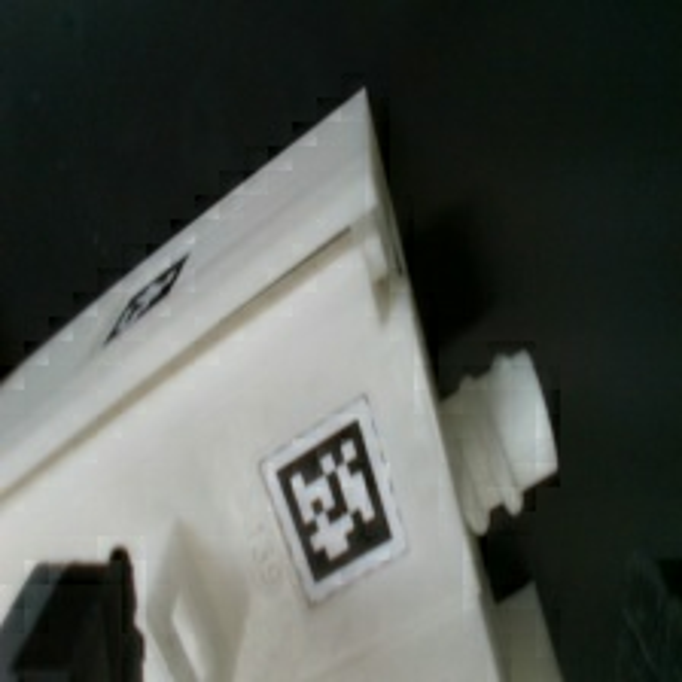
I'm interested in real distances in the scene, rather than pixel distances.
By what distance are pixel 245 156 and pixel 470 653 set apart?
3.92 inches

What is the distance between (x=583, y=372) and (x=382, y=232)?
97 millimetres

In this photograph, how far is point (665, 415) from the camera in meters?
0.164

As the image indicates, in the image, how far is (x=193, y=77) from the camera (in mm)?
141

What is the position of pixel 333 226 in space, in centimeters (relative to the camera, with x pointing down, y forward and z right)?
(-1.2, 9.2, -0.2)

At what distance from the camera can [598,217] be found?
148mm

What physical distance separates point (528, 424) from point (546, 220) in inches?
1.72

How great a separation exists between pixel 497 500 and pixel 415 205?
5.5 centimetres

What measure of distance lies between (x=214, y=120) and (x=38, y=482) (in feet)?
0.235

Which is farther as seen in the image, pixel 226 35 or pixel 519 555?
pixel 519 555

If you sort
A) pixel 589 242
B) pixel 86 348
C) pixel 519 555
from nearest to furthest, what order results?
pixel 86 348 → pixel 589 242 → pixel 519 555

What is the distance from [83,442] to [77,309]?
0.211 feet

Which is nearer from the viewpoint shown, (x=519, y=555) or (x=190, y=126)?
(x=190, y=126)

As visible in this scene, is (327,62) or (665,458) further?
(665,458)

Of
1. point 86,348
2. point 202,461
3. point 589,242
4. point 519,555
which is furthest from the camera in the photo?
point 519,555

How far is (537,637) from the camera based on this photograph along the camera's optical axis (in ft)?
0.553

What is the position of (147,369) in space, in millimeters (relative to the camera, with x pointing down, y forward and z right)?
(4, 100, -41)

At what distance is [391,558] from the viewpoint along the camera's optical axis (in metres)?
0.110

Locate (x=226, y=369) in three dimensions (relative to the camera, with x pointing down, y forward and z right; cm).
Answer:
(0.4, 9.9, -2.5)

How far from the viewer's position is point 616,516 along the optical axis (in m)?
0.174

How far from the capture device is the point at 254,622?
0.115 m

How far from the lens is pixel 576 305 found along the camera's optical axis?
15.5 centimetres

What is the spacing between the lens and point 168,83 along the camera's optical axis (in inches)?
5.55
